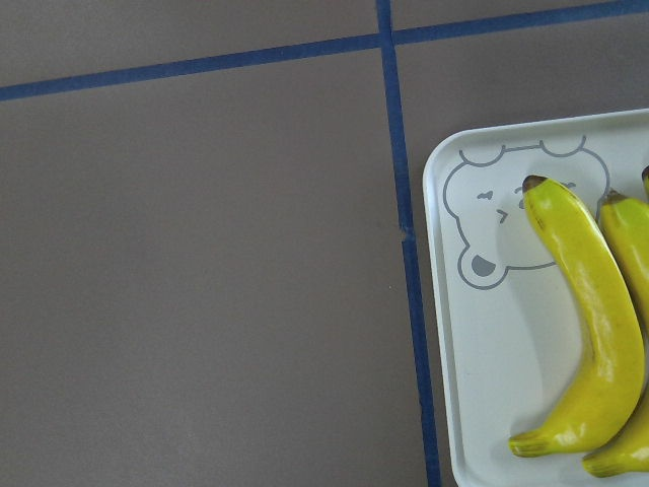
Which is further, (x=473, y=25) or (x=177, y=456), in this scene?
(x=177, y=456)

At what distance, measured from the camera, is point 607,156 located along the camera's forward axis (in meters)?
0.326

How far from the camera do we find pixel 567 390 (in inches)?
13.30

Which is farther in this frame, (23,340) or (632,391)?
(23,340)

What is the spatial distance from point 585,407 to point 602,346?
4.3 cm

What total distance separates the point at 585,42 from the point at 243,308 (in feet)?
0.992

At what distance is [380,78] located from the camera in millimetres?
330

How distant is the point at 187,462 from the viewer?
1.166 feet

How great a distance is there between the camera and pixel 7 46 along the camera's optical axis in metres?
0.342

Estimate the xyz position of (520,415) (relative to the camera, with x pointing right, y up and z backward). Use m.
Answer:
(0.141, -0.122, -0.339)

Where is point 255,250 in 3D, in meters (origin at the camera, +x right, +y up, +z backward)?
(-0.051, -0.003, -0.343)

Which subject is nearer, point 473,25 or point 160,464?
point 473,25

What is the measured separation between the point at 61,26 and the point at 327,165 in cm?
21.7

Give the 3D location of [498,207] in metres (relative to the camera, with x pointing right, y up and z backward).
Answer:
(0.122, 0.027, -0.331)

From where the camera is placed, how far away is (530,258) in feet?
1.092

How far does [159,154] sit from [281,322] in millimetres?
150

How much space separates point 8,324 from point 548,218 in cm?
39.4

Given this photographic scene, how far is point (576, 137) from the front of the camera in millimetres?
325

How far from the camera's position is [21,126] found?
34.6 cm

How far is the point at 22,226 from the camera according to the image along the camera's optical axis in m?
0.351

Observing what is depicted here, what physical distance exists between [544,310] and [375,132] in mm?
174
